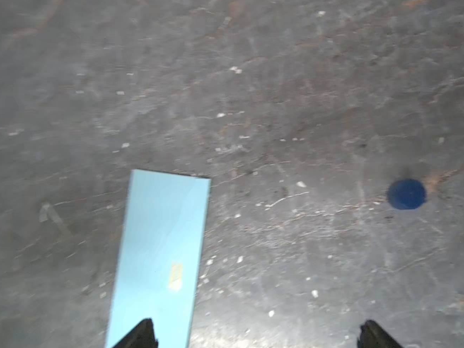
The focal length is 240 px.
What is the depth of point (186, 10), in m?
0.306
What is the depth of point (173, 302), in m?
0.278
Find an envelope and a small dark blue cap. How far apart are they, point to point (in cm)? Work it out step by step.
Envelope: pixel (157, 257), depth ≈ 28.8 cm
Small dark blue cap: pixel (406, 195), depth ≈ 20.6 cm
Gap across the image ≈ 26.1 cm
Depth gap = 28.8 - 20.6 = 8.2 cm
Straight-line distance = √(gap across the image² + depth gap²) = √(26.1² + 8.2²) = 27.4 cm
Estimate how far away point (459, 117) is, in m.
0.221
